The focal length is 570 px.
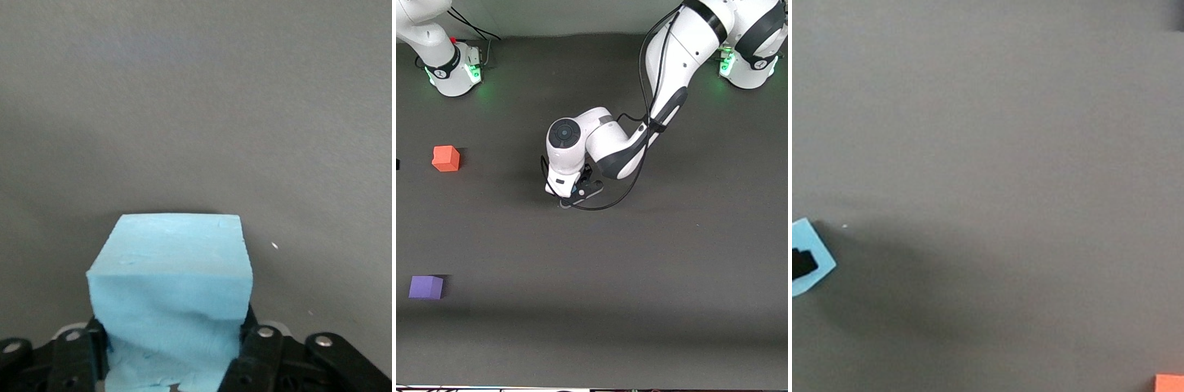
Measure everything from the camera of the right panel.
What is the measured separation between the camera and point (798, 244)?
0.610 metres

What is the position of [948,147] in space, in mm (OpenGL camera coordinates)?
(-37, 46, -575)

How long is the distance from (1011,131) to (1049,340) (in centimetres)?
21.9

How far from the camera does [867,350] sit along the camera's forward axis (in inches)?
25.24

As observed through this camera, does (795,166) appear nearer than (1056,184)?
No

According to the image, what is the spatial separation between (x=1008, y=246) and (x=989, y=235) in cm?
2.3

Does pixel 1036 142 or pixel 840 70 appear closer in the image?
pixel 1036 142

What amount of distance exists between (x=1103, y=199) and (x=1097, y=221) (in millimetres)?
24

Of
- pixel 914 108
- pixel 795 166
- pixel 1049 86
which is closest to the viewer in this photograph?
pixel 1049 86

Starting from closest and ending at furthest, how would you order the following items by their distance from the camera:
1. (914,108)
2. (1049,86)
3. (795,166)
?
(1049,86) → (914,108) → (795,166)

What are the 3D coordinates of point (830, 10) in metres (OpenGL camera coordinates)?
(-0.145, 0.173, -0.581)

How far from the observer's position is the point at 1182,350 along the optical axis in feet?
1.801

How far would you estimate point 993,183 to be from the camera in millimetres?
570

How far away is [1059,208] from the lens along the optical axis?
1.827 ft

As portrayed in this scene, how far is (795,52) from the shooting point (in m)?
0.598

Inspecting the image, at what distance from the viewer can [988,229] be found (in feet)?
1.902

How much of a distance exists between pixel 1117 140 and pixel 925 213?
208mm

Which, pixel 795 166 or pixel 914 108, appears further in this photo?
pixel 795 166

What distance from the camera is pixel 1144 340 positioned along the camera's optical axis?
1.830 feet

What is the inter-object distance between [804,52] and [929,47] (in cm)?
12.6

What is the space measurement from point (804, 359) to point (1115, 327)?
0.355 m

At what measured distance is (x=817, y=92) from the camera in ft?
1.968

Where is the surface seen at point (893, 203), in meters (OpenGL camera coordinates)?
(-0.094, -0.009, -0.601)
